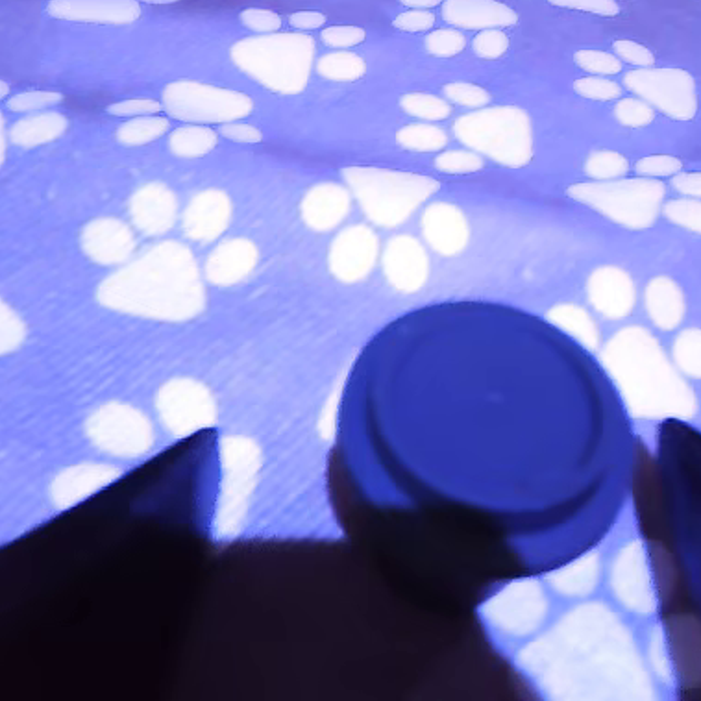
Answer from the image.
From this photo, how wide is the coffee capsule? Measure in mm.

approx. 35 millimetres

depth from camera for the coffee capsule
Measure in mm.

approx. 97 millimetres

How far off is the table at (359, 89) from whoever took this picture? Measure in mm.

approx. 196 millimetres

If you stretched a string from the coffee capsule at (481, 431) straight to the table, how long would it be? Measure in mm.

approx. 118 millimetres

